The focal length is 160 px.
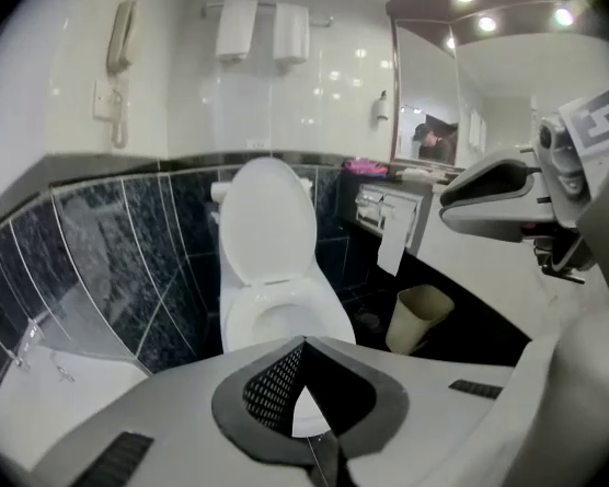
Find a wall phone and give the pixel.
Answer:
(119, 41)

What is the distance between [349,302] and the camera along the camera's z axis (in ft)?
3.564

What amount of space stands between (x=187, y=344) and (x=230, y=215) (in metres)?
0.592

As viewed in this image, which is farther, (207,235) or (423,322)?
(207,235)

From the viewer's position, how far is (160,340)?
38.1 centimetres

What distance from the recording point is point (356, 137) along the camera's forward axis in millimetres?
787

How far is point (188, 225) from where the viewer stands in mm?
707

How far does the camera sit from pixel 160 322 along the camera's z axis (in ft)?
1.359

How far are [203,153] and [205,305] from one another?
84.7 centimetres

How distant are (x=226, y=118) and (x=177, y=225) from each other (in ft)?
1.756

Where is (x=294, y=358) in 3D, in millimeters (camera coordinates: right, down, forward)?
(-6, 70, 88)

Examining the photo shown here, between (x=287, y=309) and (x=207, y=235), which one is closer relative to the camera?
(x=287, y=309)

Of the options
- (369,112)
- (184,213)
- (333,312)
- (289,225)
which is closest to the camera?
(333,312)

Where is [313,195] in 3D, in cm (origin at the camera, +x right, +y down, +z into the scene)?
(4.8, -25.3, 84.9)

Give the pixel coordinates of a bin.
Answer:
(418, 316)

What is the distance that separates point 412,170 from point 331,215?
1.634 ft

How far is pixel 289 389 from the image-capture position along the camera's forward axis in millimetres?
82

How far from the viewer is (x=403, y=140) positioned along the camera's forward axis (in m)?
0.832

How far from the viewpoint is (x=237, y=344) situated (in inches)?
15.15
